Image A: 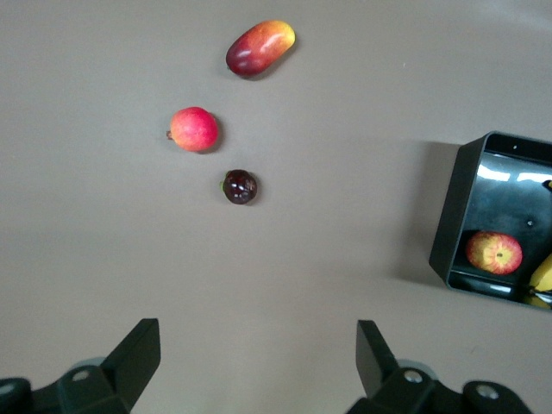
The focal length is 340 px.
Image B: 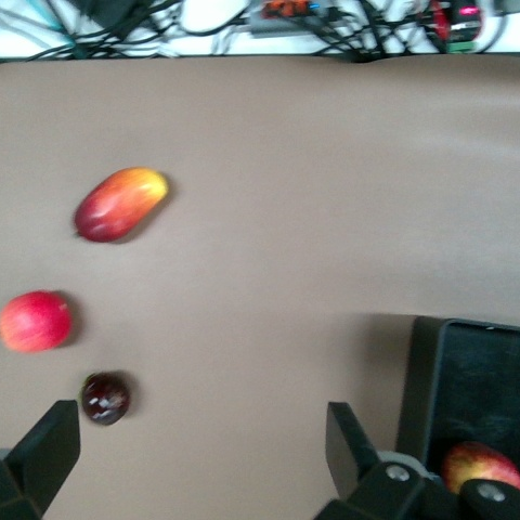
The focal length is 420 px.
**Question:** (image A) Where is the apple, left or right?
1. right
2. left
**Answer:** 1

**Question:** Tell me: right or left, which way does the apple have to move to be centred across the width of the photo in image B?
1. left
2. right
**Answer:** 2

